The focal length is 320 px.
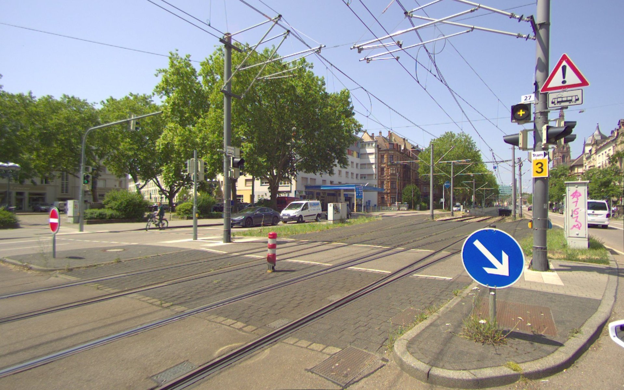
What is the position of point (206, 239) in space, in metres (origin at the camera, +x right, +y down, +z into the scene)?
(-4.02, 1.49, 11.89)

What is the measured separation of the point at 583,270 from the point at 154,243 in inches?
456

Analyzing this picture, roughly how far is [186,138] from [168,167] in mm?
12393

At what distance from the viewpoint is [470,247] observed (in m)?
3.44

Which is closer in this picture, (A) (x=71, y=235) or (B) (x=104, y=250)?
(B) (x=104, y=250)

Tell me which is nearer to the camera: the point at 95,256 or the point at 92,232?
the point at 95,256

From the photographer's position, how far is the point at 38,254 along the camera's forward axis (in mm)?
8098

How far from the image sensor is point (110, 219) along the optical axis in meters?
22.9

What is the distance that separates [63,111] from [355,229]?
155ft

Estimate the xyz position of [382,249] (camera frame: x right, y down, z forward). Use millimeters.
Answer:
(2062, 1526, 9684)

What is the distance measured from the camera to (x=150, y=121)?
4868 centimetres

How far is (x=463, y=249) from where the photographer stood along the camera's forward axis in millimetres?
3485

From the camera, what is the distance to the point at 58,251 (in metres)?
8.68

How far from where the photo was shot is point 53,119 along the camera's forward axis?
4666 cm

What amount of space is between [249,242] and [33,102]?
4825cm

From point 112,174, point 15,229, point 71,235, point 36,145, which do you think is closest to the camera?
point 71,235

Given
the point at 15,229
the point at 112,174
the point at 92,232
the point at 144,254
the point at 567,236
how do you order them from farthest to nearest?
the point at 112,174, the point at 15,229, the point at 92,232, the point at 567,236, the point at 144,254

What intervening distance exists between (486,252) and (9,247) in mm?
13164

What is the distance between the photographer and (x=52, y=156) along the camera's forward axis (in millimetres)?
52442

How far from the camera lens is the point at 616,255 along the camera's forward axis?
30.5 feet

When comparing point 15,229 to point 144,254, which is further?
point 15,229

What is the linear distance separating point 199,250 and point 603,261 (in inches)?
420

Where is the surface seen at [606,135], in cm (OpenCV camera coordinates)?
(6889, -1412, 7532)
